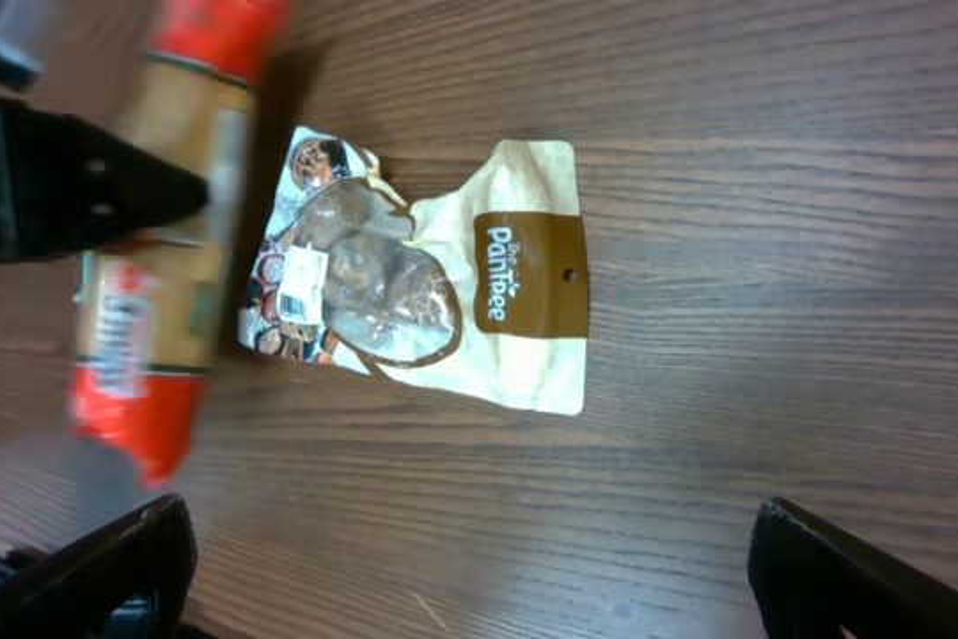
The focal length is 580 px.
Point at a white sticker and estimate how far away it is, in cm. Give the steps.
Position in the image: (300, 276)
Endpoints: (298, 324), (305, 248)
Span in the image = sqrt((305 - 298)**2 + (324 - 248)**2) = 76 px
Real span ~ 4.8 cm
Distance = focal length * real span / span in the image = 580 * 4.8 / 76 = 36.6 cm
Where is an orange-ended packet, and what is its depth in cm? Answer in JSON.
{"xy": [137, 338], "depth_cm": 33.6}
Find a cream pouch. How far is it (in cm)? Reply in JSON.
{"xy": [529, 178], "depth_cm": 31.6}
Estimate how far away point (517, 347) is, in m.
0.32
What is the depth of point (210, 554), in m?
0.44
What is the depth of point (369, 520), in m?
0.39
